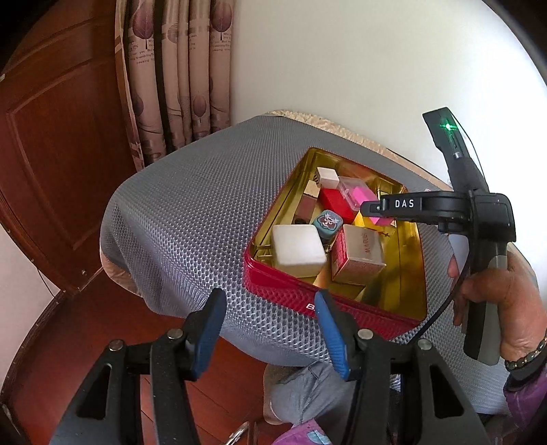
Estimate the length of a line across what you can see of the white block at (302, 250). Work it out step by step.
Actual size ≈ 4.9 cm
Endpoints: (273, 251), (323, 250)
Apparent size = √((323 - 273)² + (251 - 250)²) = 50 px
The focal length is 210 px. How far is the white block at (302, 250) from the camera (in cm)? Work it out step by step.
Distance from the camera = focal length × actual size / apparent size = 210 × 4.9 / 50 = 20.6 cm
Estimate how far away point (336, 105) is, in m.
0.55
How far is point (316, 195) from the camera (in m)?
0.28
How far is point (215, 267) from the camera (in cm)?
22.6
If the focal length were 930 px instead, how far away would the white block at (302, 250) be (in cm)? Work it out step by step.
Distance from the camera = focal length × actual size / apparent size = 930 × 4.9 / 50 = 91.1 cm
